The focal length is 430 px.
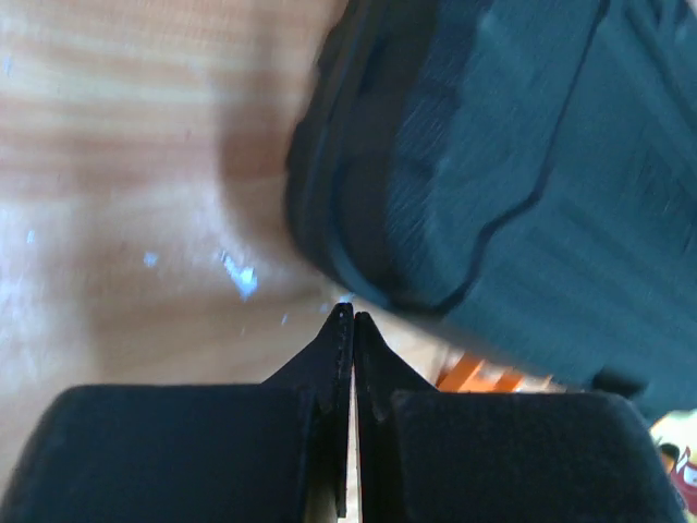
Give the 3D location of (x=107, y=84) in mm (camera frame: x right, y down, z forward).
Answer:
(-65, -48, 111)

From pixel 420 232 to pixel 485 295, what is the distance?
29 mm

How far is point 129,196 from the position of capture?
117 millimetres

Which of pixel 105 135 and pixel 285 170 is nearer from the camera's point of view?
pixel 105 135

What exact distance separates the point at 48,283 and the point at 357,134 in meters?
0.092

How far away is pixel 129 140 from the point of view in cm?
11.5

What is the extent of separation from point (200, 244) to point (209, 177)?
0.021 meters

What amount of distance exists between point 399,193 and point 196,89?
0.218 ft

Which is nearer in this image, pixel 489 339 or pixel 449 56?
pixel 449 56

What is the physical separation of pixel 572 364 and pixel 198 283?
12.9cm

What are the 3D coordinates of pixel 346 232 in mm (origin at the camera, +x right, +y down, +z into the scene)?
(-3, -10, 129)

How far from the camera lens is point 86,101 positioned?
0.109 meters

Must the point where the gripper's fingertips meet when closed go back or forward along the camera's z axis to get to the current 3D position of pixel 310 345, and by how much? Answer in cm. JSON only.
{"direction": "back", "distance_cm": 4.4}

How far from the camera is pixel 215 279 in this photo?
13.3 centimetres

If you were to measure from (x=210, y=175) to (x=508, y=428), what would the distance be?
0.118 m

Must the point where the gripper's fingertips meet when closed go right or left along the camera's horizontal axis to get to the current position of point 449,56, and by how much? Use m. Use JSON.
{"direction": "right", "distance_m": 0.024}

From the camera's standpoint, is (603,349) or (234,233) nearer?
(234,233)

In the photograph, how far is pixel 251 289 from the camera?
14.0 centimetres

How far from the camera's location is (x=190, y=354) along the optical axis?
132mm

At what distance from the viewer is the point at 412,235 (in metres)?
0.120

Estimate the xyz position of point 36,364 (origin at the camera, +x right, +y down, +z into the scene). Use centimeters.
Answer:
(-8.4, 2.6, 11.1)

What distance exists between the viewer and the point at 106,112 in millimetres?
112

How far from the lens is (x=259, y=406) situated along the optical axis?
3.3cm

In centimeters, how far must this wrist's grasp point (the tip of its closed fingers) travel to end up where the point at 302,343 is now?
2.1

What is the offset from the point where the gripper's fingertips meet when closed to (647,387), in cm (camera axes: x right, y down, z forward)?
(13.0, 3.5, 3.6)

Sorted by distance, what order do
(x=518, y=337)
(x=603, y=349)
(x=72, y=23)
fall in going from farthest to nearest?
(x=603, y=349), (x=518, y=337), (x=72, y=23)

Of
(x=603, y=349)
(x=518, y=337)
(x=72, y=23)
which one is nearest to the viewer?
(x=72, y=23)
